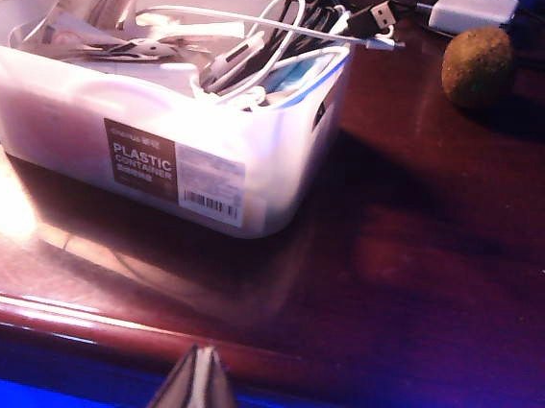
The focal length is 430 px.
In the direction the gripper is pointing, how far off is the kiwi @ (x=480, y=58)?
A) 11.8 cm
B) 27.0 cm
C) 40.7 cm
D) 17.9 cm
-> B
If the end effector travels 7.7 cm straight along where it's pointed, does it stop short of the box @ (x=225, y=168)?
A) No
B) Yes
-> B
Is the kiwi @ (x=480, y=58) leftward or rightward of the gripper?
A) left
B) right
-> B
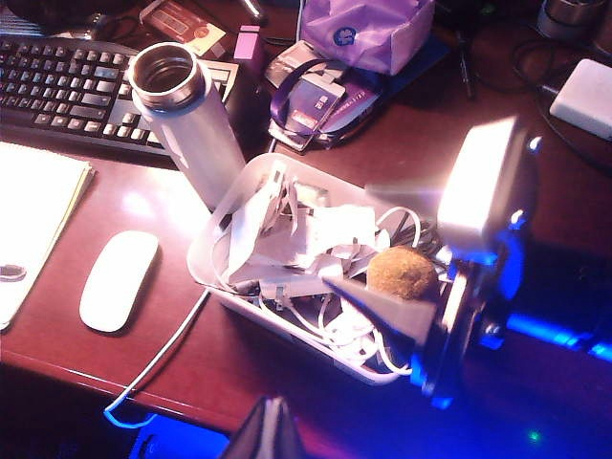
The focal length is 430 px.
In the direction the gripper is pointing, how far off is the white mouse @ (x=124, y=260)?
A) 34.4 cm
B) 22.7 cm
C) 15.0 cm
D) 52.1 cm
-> A
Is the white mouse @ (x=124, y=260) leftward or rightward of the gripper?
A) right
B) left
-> B
